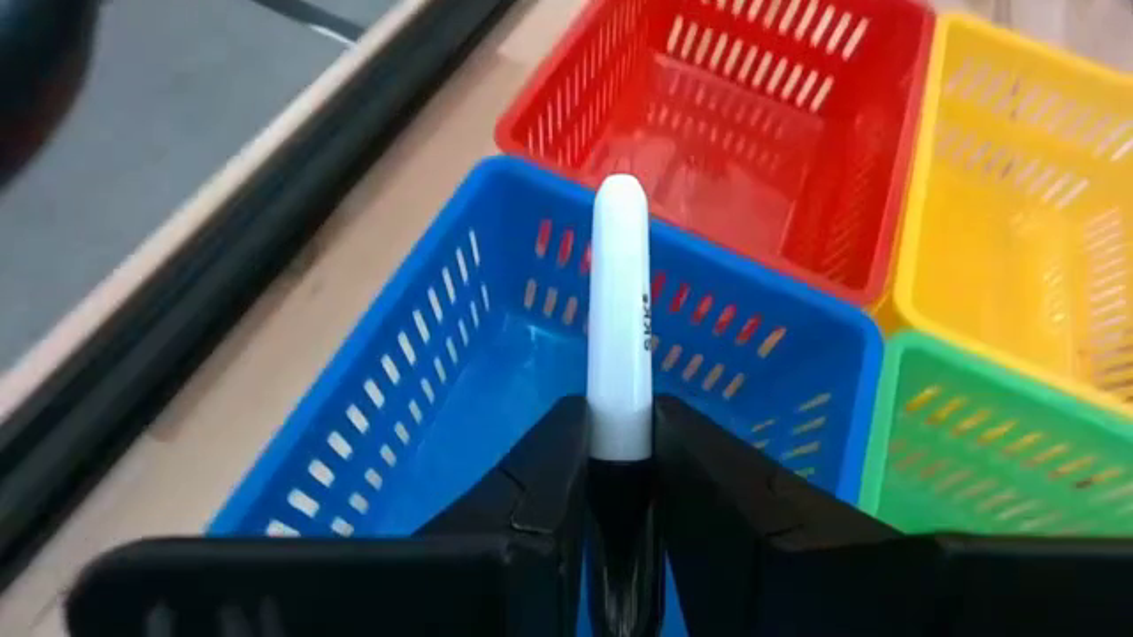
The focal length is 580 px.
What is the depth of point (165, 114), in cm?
130.6
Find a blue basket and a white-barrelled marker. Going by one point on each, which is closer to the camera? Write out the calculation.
Blue basket: at (457, 361), depth ≈ 17.6 cm
White-barrelled marker: at (620, 330), depth ≈ 10.3 cm
Depths: 10.3 < 17.6
Answer: white-barrelled marker
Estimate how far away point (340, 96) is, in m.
0.213
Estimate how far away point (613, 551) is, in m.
0.095
